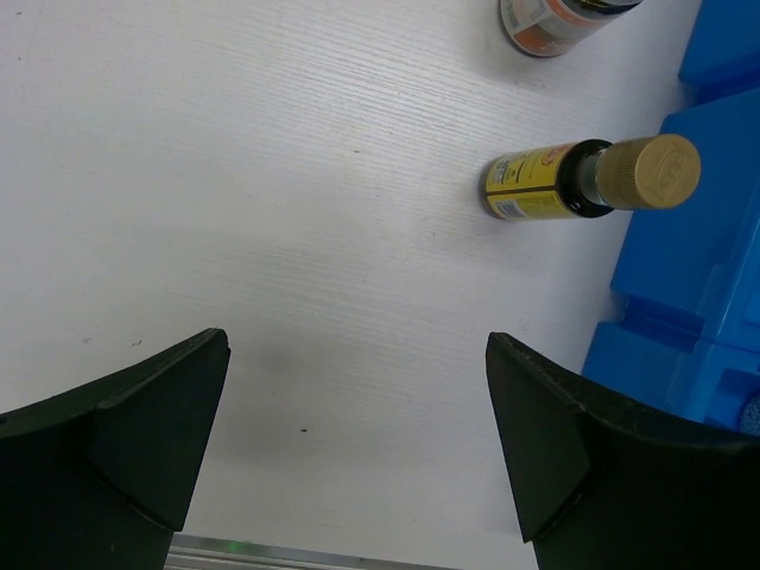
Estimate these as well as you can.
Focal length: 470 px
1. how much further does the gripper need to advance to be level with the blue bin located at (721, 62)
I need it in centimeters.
20.8 cm
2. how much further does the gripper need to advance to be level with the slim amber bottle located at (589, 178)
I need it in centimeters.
8.5 cm
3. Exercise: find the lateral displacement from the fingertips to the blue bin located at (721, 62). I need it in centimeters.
21.9 cm to the right
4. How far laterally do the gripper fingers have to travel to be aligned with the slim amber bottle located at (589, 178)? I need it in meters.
0.100 m to the right
